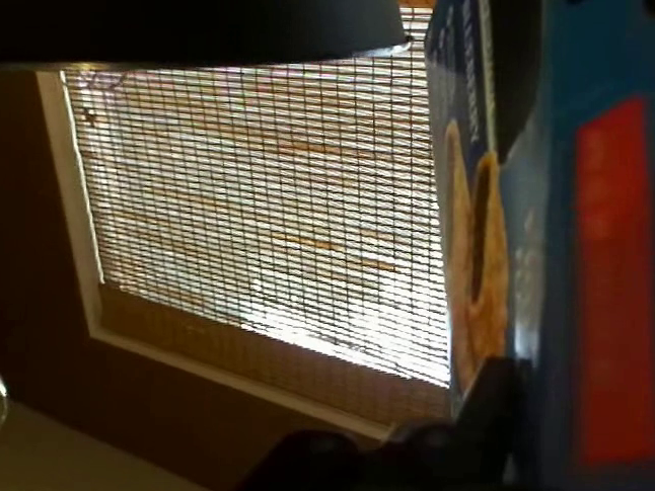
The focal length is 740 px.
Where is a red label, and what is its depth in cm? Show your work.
Position in the image: (617, 388)
Endpoints: (612, 109), (618, 463)
Span in the image = sqrt((618 - 612)^2 + (463 - 109)^2) = 354 px
Physical span ≈ 5.0 cm
Distance = focal length * physical span / span in the image = 740 * 5.0 / 354 = 10.5 cm
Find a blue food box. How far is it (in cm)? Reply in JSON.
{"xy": [617, 459], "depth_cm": 10.2}
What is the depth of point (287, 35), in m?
0.308
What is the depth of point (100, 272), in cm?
212.4
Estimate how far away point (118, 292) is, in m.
2.114
